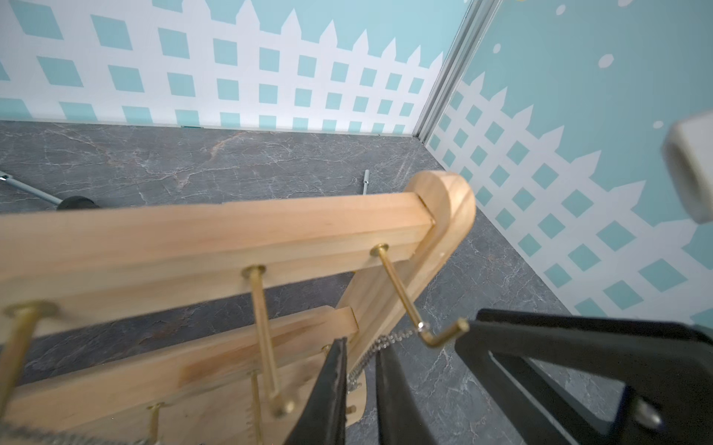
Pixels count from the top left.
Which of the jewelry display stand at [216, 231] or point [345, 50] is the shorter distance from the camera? The jewelry display stand at [216, 231].
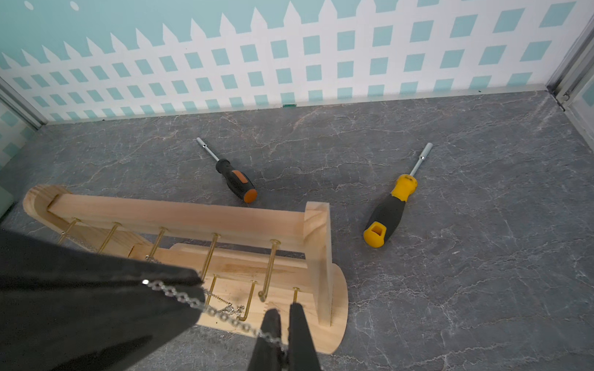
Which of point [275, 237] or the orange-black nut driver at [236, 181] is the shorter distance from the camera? Point [275, 237].
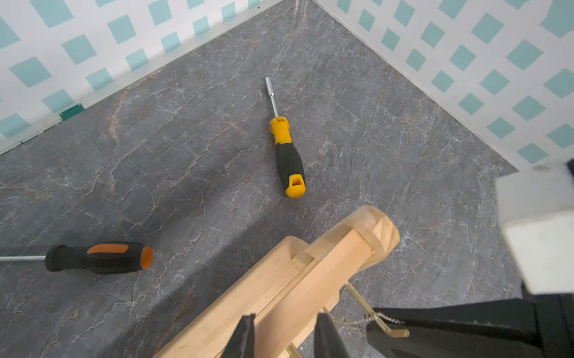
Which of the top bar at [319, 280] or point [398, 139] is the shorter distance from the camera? The top bar at [319, 280].
